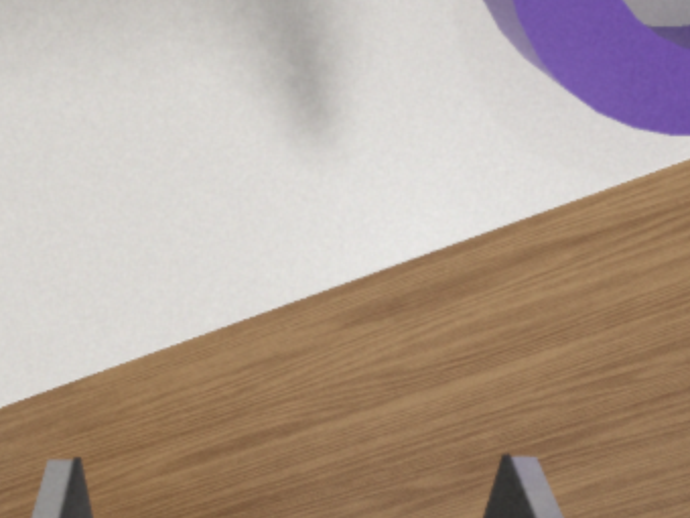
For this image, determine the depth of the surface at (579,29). 15.3 centimetres or so.
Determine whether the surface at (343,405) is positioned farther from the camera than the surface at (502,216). Yes
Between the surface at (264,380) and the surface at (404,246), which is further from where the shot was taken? Farther: the surface at (264,380)
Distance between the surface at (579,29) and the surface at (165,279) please My estimate is 11.8 centimetres.
